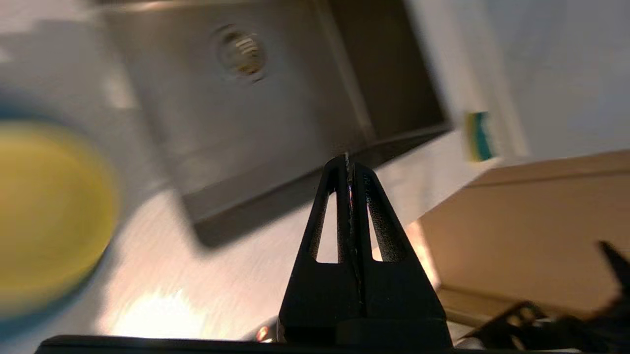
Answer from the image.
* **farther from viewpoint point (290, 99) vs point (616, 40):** point (290, 99)
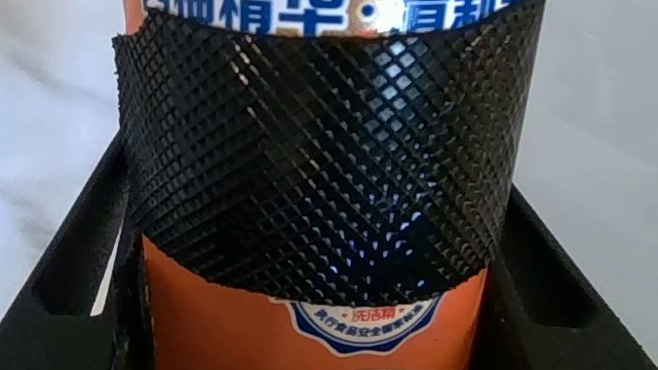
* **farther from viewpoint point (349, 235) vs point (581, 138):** point (581, 138)
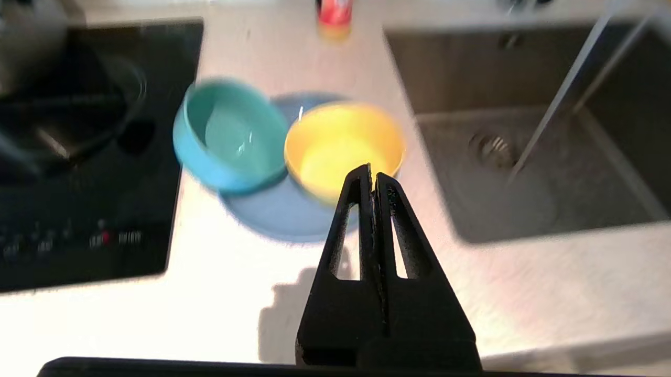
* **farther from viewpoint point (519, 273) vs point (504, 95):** point (504, 95)
